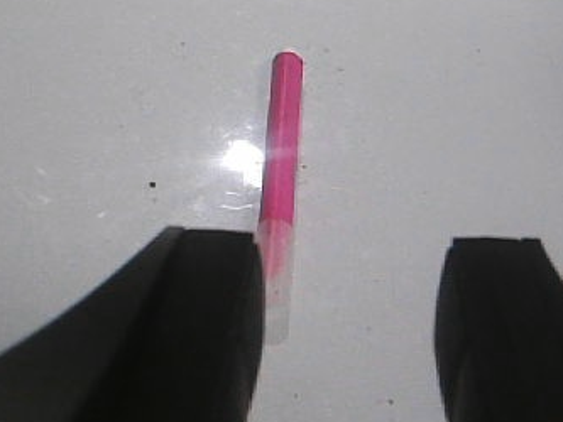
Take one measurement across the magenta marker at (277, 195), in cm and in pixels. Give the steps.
Actual span ≈ 14.0 cm
Opposite edges: (269, 341), (286, 51)
Span in pixels = √((286 - 269)² + (341 - 51)²) = 290 px
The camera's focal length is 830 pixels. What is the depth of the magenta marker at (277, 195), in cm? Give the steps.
Depth = focal length × actual span / span in pixels = 830 × 14.0 / 290 = 40.1 cm
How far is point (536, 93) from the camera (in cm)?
42.4
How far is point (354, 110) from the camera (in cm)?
41.1
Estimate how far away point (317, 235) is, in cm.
37.0
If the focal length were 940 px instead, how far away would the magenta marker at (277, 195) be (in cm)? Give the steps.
Depth = focal length × actual span / span in pixels = 940 × 14.0 / 290 = 45.4 cm
